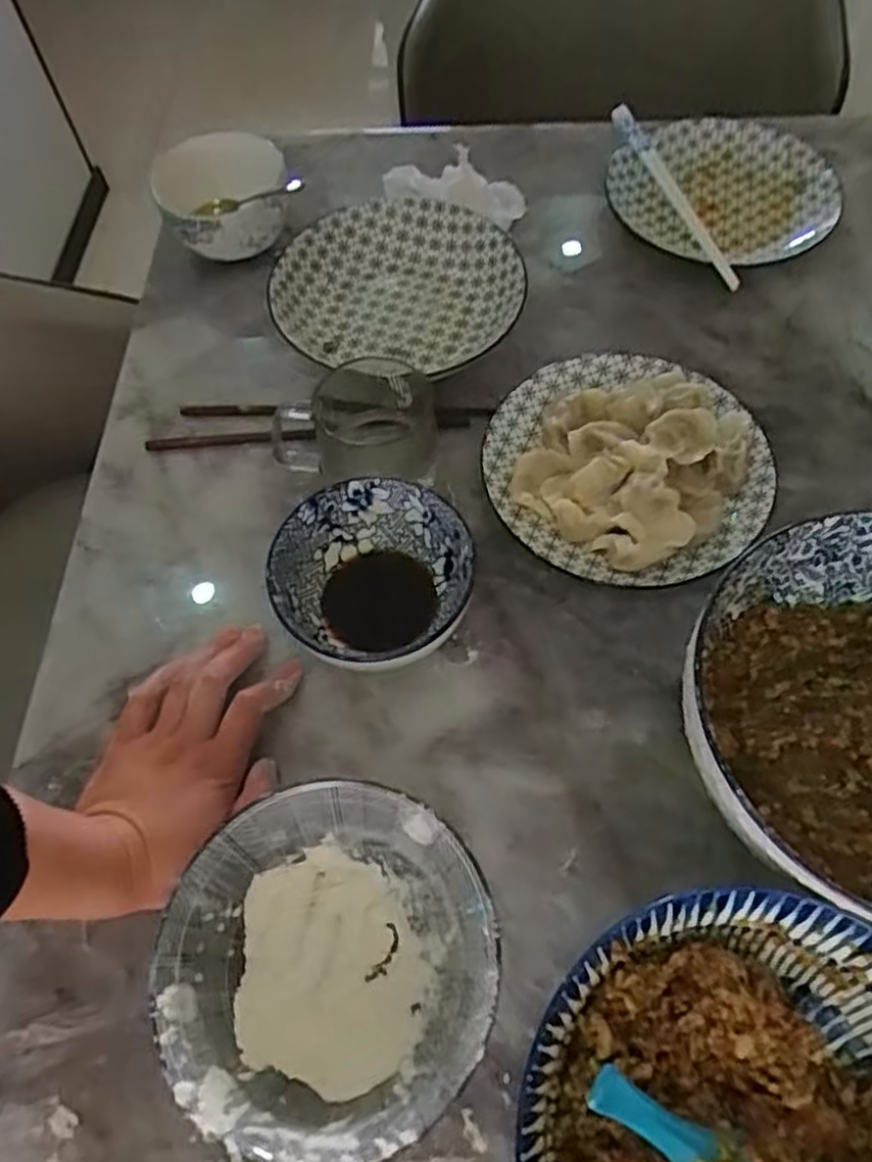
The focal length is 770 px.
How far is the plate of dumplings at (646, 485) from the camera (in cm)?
54.8
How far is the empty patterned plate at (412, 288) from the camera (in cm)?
63.6
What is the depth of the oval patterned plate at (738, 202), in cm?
70.1
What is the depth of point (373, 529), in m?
0.463
